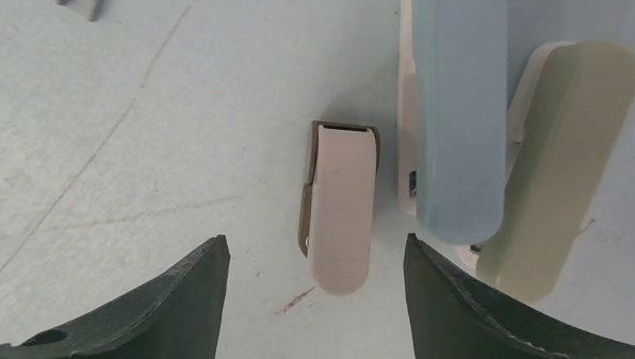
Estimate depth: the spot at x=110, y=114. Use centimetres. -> 19.4 cm.
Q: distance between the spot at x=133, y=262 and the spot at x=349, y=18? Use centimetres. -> 14.6 cm.
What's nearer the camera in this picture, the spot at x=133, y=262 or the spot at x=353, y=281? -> The spot at x=353, y=281.
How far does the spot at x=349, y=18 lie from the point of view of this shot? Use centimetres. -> 19.1 cm.
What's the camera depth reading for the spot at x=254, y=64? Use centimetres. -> 19.3 cm.
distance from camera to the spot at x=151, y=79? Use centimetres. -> 19.2 cm.
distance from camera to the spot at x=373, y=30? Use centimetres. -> 19.2 cm.
